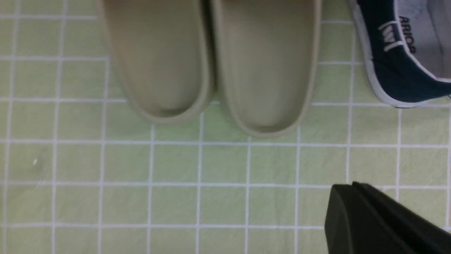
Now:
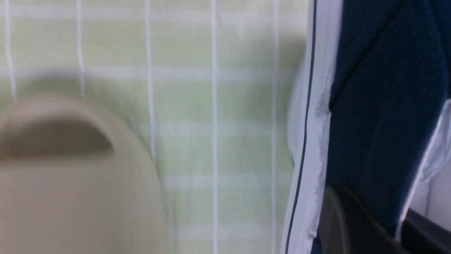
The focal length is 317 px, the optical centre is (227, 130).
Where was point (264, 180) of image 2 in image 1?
out of view
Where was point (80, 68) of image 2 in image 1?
out of view
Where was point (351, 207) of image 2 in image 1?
on the gripper
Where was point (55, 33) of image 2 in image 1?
out of view
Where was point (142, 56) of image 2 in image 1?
out of view
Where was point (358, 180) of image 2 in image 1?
on the gripper
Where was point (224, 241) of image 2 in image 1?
out of view
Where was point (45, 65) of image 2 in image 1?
out of view
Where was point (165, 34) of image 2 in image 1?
out of view
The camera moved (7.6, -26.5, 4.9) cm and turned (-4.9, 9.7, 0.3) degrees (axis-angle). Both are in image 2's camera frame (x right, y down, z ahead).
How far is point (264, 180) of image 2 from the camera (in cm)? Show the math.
In image 1: out of view, so can't triangulate
Depth ≈ 25.7 cm
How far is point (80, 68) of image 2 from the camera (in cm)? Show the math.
In image 1: out of view, so can't triangulate
Depth ≈ 23.1 cm
